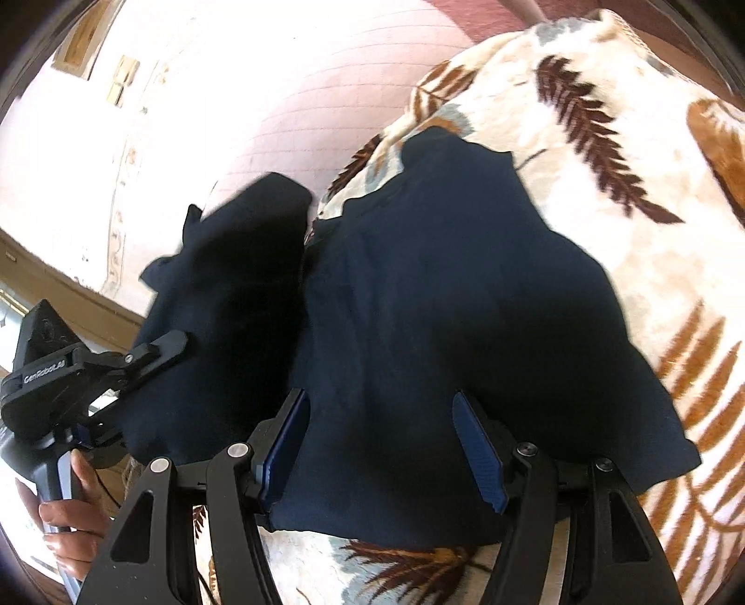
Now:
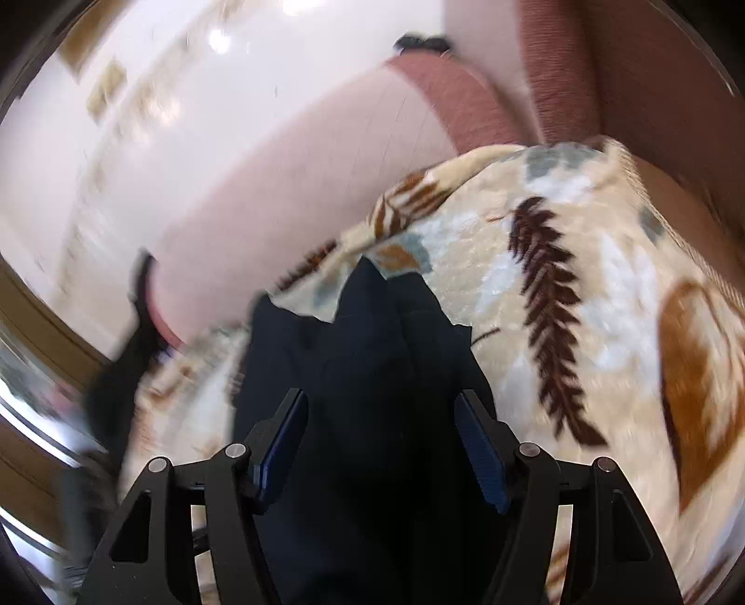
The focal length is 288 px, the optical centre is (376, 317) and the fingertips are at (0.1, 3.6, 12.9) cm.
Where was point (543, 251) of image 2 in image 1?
[568, 91]
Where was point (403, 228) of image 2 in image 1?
[440, 106]
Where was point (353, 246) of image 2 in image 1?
[397, 133]
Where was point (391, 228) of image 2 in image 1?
[429, 109]
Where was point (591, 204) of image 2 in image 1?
[599, 49]
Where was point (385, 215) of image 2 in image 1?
[422, 100]
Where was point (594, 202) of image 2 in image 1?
[601, 48]
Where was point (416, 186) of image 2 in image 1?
[444, 71]
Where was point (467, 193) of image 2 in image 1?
[492, 68]
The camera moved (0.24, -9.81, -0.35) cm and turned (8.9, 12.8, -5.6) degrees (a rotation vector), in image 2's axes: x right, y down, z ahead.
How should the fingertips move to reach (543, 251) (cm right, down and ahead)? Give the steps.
In image 1: (568, 91)
Lens distortion: too large to triangulate
Estimated depth ≈ 21.2 cm
Right of the camera ≈ 14.3 cm
Down from the camera ≈ -5.7 cm
From the fingertips = (right, down, depth) − fingertips = (14.3, -5.7, 21.2) − (0.1, 3.6, 12.9) = (14.2, -9.3, 8.3) cm
Is that point where the fingertips would close? no
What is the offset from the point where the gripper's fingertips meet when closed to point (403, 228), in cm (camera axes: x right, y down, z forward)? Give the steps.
In image 1: (440, 106)
Lens distortion: too large to triangulate
Estimated depth ≈ 32.0 cm
Right of the camera ≈ 3.1 cm
Down from the camera ≈ -10.4 cm
From the fingertips = (right, down, depth) − fingertips = (3.1, -10.4, 32.0) − (0.1, 3.6, 12.9) = (3.0, -14.0, 19.1) cm
Is that point where the fingertips would close? no
